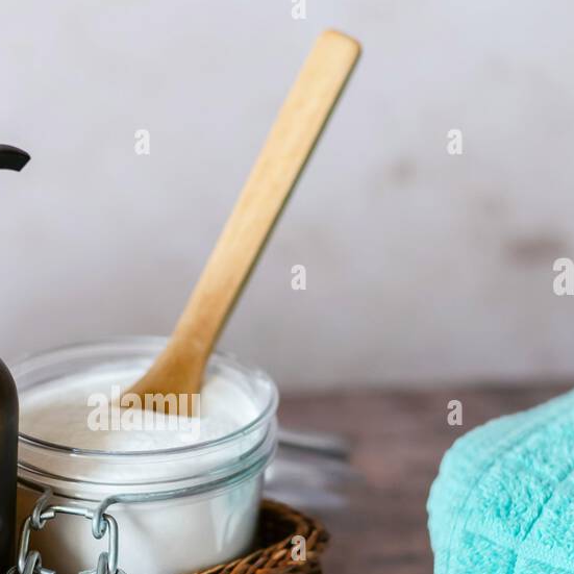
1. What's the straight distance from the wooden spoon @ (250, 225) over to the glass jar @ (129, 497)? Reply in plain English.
Roughly 0.110 m in a straight line.
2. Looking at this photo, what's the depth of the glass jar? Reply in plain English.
Close to 0.649 m.
